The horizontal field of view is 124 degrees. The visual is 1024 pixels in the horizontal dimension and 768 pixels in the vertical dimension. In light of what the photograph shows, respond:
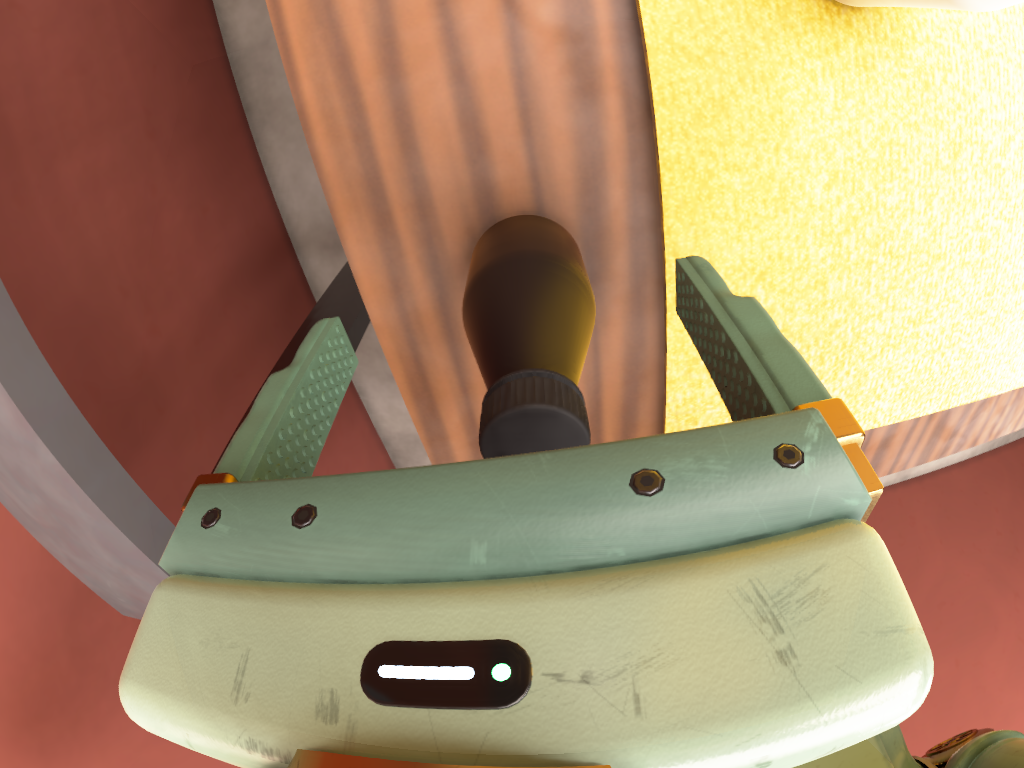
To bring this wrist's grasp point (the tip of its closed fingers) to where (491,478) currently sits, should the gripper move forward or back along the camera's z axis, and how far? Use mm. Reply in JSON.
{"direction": "back", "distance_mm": 85}

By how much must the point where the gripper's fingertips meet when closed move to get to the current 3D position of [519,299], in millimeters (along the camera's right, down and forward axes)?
(4, -3, -1)

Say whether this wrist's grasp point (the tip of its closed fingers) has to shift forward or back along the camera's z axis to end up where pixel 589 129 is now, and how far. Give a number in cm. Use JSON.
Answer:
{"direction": "forward", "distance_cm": 2.8}

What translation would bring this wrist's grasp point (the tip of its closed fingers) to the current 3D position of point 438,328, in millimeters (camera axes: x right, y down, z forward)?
(-36, -5, 90)

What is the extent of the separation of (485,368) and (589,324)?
0.042m

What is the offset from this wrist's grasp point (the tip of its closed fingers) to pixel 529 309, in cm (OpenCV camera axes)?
(0.7, 0.0, -0.5)

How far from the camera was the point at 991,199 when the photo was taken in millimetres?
163

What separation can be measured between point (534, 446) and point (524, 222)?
108 mm

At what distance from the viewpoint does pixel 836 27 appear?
13.0 cm

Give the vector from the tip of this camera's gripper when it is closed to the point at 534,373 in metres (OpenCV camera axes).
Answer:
(0.008, 0.021, -0.025)

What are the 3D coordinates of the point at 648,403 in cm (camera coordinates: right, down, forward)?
(8.1, 1.2, 27.1)

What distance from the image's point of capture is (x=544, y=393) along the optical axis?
0.119 m

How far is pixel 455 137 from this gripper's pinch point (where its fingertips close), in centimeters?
9.0

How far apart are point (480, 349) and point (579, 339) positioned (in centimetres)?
3.2

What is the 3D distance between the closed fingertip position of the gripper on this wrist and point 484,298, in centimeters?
1.2

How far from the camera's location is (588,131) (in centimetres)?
17.9

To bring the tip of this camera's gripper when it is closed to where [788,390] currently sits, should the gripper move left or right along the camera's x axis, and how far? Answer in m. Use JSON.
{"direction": "right", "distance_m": 0.057}

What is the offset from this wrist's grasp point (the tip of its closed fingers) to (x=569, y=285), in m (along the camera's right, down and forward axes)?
(0.022, -0.010, 0.008)

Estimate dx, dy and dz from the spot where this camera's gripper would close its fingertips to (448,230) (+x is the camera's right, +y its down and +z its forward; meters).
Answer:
(-0.027, -0.047, 0.057)

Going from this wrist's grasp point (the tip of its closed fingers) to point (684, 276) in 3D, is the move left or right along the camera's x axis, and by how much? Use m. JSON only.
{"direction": "right", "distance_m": 0.053}
